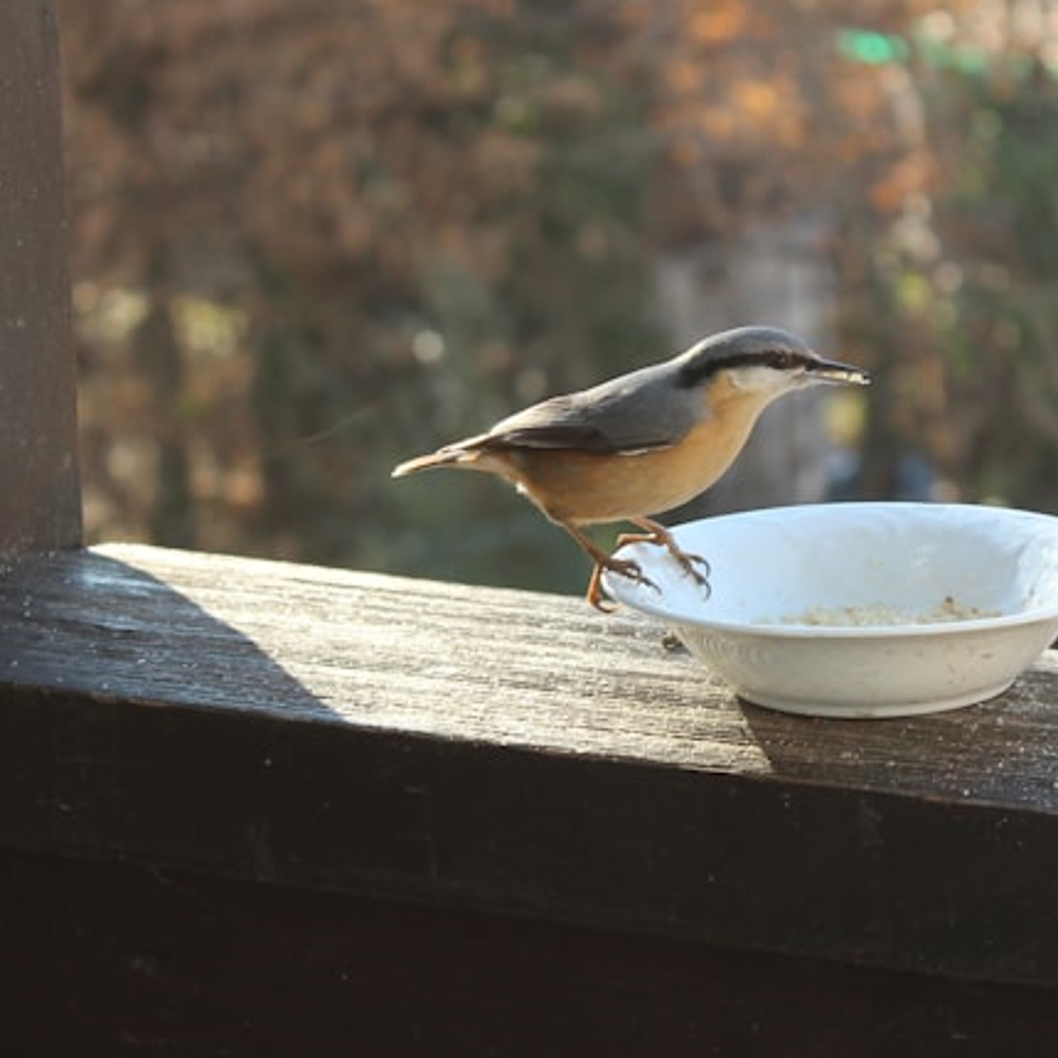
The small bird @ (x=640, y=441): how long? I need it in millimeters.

About 142mm

